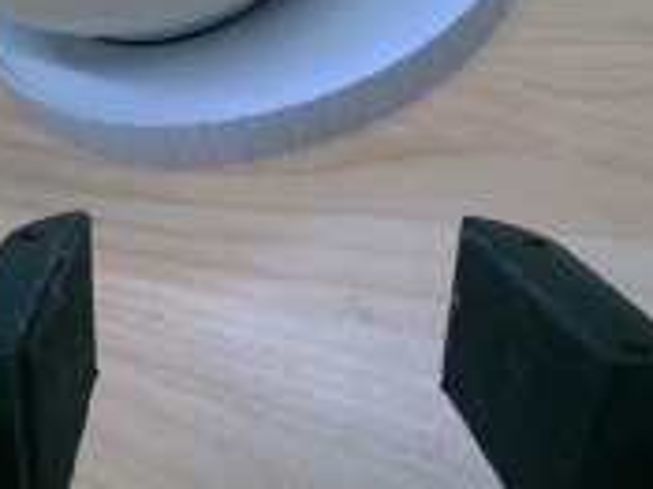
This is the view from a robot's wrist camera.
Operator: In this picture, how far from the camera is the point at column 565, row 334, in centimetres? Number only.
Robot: 8.2
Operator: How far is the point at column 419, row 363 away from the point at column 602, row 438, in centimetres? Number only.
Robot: 9.1
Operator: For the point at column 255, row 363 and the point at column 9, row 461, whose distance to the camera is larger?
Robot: point at column 255, row 363
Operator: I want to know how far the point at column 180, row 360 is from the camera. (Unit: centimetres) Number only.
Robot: 17.6
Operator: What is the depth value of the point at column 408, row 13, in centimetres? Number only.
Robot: 21.3
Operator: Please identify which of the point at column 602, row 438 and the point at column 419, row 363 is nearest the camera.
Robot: point at column 602, row 438
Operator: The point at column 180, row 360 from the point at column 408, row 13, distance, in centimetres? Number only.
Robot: 10.6
